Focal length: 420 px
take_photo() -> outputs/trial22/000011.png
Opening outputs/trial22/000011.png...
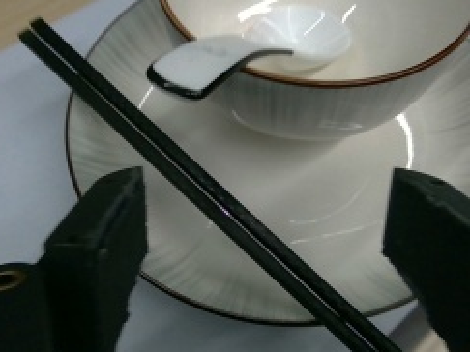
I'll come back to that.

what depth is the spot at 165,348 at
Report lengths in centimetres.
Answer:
16.0
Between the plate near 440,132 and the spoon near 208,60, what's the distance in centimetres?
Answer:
12.5
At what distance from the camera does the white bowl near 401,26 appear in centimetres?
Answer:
17.2
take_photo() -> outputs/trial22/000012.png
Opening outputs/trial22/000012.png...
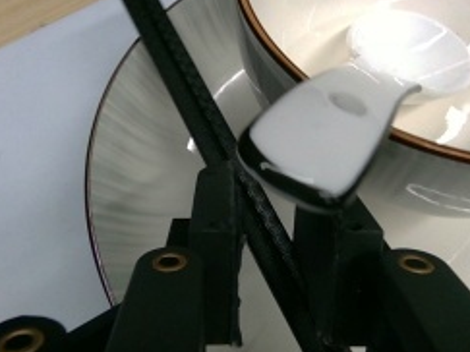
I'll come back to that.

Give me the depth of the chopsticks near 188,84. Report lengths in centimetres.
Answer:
12.2
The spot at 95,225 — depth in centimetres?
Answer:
11.6
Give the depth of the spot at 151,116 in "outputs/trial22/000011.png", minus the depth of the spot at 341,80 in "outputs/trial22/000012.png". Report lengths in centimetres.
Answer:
12.7
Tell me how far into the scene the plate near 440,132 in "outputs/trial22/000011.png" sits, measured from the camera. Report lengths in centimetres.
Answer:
18.6
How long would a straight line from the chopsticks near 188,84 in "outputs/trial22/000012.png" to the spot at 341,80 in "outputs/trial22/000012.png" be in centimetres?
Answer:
5.9
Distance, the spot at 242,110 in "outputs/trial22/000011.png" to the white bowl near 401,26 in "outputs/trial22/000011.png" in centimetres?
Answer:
8.1
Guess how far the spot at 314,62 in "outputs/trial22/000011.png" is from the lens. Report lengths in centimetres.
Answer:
18.2
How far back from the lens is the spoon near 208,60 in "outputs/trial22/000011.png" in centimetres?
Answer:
10.9
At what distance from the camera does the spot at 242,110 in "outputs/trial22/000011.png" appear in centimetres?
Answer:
14.6
